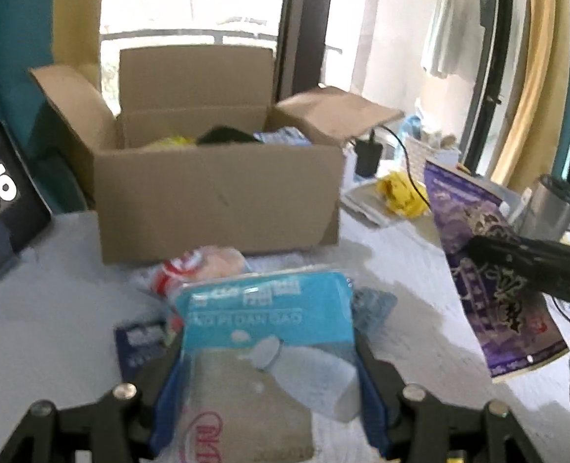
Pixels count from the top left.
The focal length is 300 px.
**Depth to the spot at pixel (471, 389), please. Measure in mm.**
About 222 mm.

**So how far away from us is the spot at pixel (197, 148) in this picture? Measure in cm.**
About 26.5 cm.

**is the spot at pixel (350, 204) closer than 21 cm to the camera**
No.

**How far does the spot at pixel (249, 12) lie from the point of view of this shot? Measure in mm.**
About 1659 mm.

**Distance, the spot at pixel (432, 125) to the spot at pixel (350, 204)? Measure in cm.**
About 24.5 cm.

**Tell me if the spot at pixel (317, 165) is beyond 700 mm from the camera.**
No.

